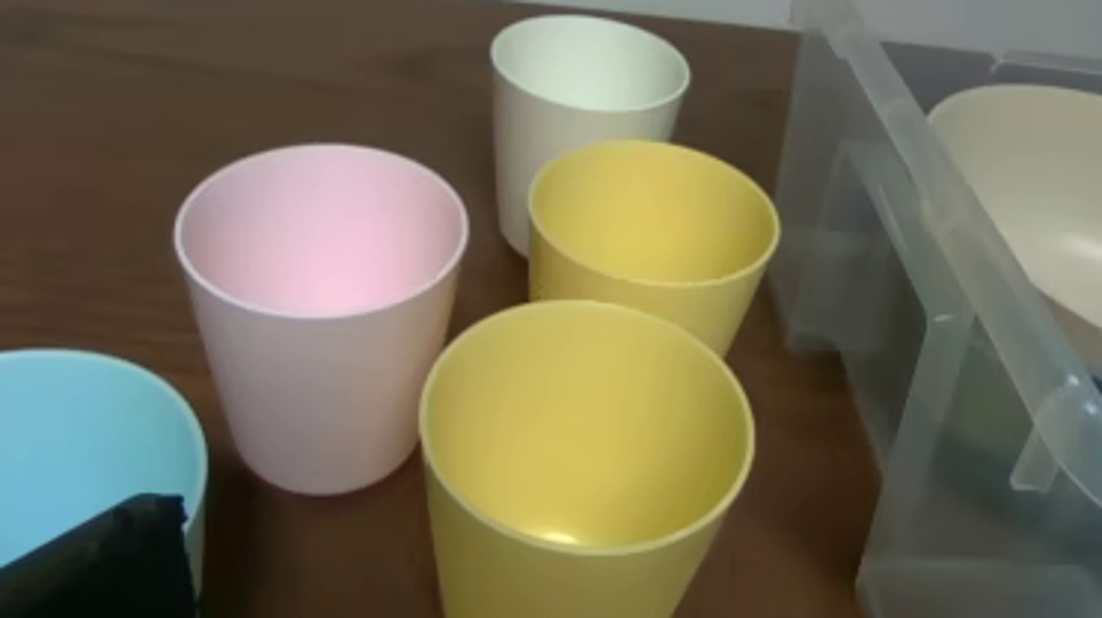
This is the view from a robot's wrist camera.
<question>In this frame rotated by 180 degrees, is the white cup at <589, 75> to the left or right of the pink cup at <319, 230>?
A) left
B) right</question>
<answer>A</answer>
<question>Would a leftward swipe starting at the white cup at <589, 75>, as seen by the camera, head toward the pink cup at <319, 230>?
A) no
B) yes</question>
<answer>B</answer>
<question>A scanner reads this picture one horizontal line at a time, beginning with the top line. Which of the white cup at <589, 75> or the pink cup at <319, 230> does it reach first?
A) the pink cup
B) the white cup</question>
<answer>B</answer>
